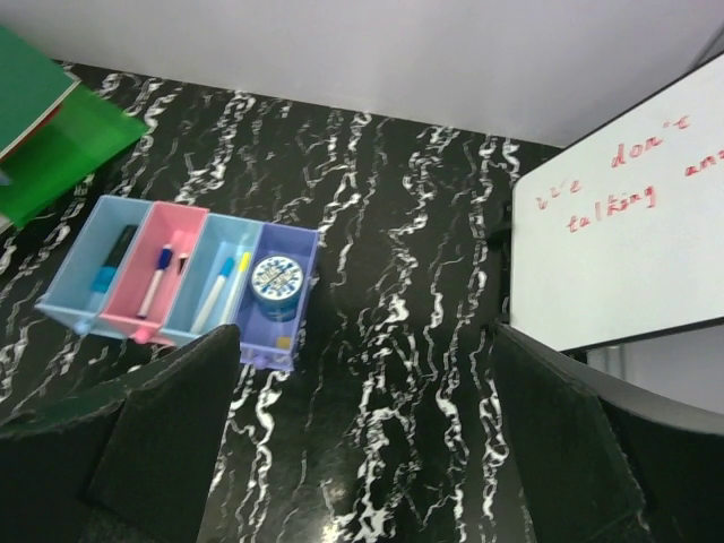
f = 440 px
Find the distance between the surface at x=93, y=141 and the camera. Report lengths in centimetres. ~70.6 centimetres
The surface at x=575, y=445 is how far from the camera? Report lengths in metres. ~0.090 metres
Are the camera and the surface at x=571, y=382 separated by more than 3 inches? yes
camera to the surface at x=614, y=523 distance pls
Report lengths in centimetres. ~7.6 centimetres
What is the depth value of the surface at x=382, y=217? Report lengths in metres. ~0.671 metres
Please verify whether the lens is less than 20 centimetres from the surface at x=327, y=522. no
